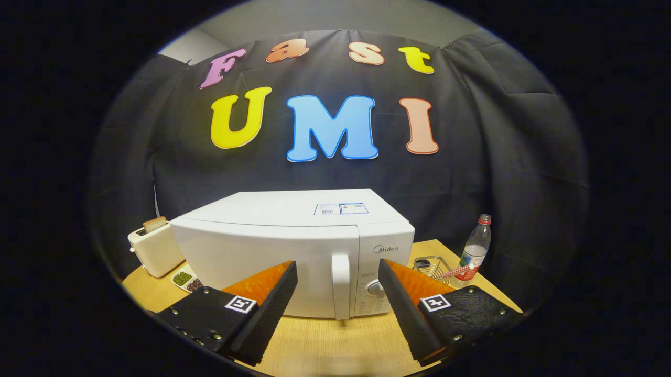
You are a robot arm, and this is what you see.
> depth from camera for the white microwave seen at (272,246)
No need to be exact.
0.18 m
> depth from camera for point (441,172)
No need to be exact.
0.61 m
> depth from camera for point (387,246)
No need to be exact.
0.18 m
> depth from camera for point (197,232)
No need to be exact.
0.17 m
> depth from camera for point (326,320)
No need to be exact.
0.24 m
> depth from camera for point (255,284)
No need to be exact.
0.10 m
